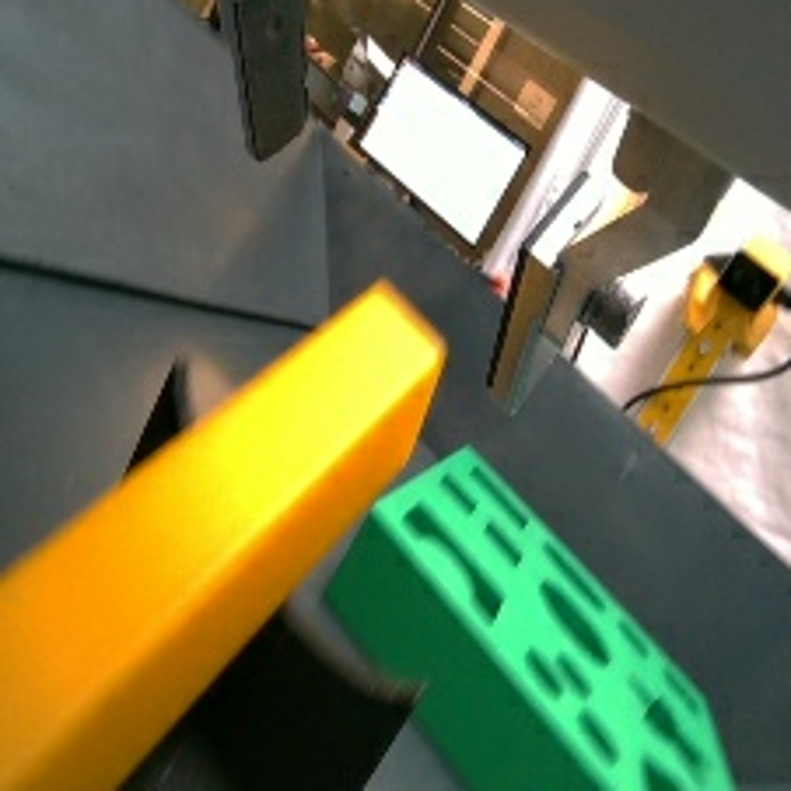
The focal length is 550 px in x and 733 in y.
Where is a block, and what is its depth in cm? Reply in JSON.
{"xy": [64, 670], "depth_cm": 10.9}
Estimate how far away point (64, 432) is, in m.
0.259
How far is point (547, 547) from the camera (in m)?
0.444
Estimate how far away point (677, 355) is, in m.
0.572
